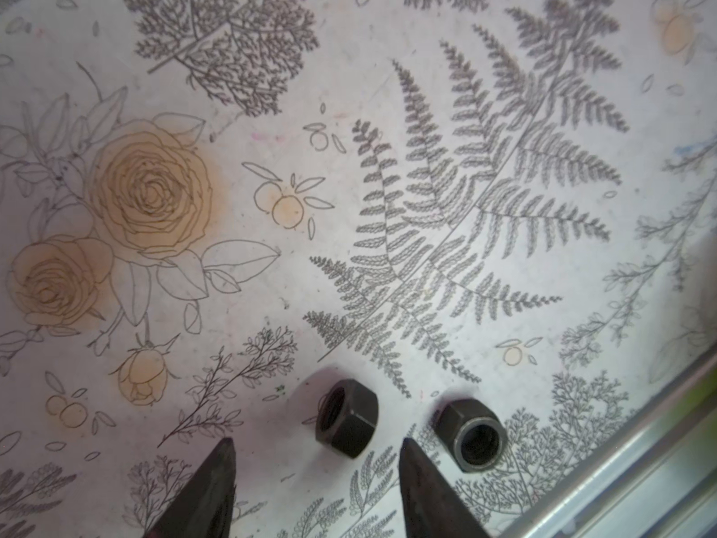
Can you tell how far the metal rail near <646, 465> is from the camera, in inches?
The metal rail near <646, 465> sits about 5.6 inches away.
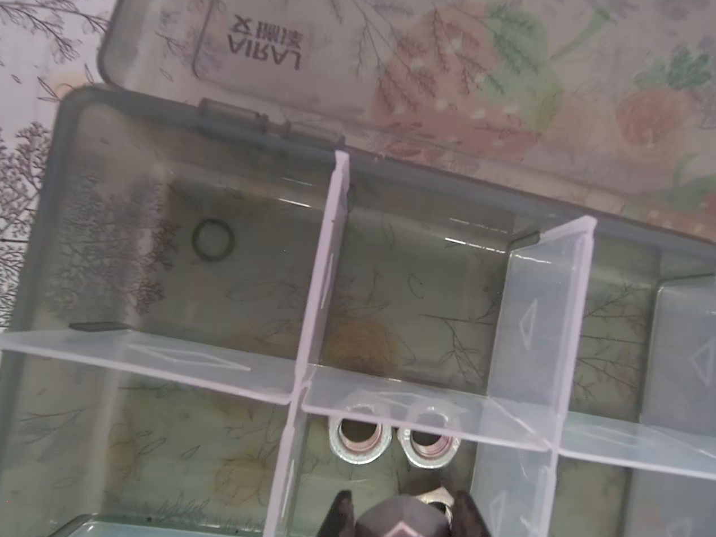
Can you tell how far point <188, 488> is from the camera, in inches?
Point <188, 488> sits about 5.9 inches away.
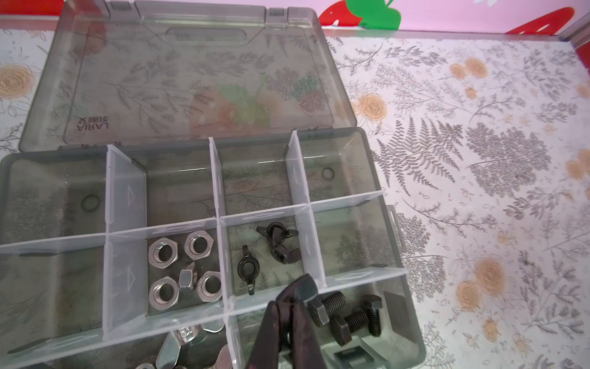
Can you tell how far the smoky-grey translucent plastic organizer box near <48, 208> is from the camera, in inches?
The smoky-grey translucent plastic organizer box near <48, 208> sits about 7.0 inches away.
